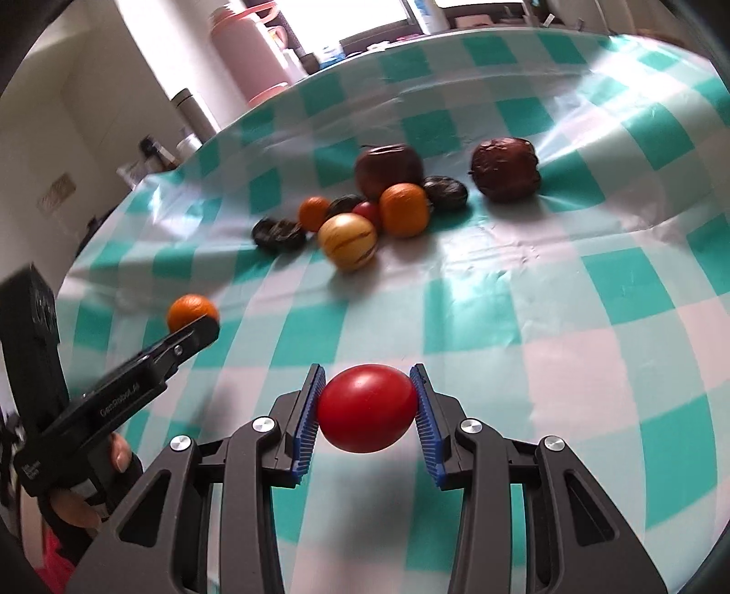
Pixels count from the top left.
[INFO] width (the orange at (404, 203)): 3.8 cm
[INFO] the dark wrinkled fruit at (505, 174) to the brown fruit at (381, 167) straight line: 10.7 cm
[INFO] real distance the orange at (404, 203) to the red tomato at (368, 405): 16.3 cm
